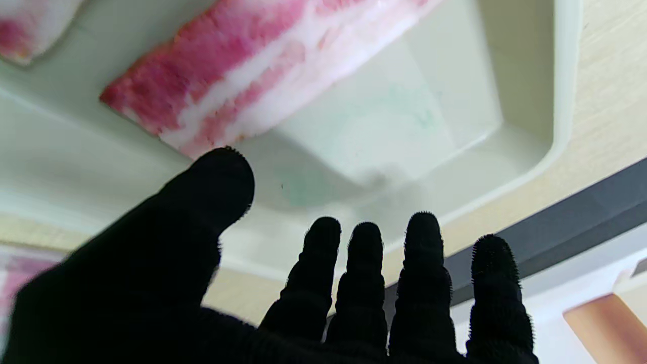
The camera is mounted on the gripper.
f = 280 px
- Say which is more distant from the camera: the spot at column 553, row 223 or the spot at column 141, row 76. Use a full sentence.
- As for the spot at column 553, row 223 and the spot at column 141, row 76, the farther away is the spot at column 553, row 223.
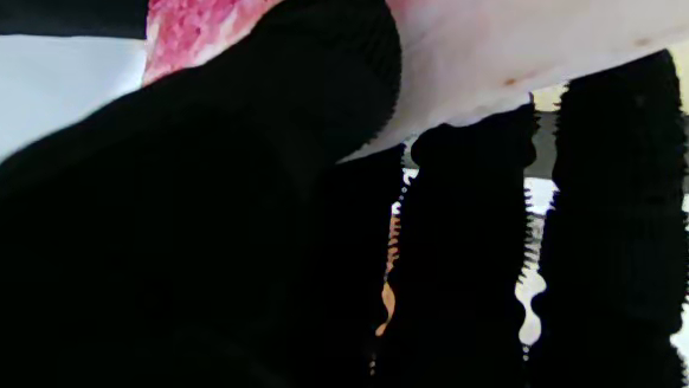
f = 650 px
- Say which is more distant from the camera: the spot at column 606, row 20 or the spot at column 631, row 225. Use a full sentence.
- As for the spot at column 606, row 20 and the spot at column 631, row 225, the farther away is the spot at column 631, row 225.
